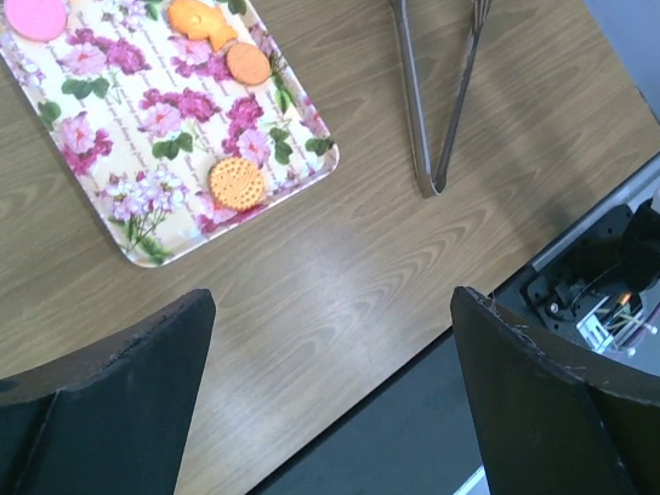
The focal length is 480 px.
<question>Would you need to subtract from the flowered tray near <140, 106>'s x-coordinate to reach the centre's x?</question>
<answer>no</answer>
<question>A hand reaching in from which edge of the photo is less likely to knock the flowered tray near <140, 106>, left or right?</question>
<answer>right</answer>
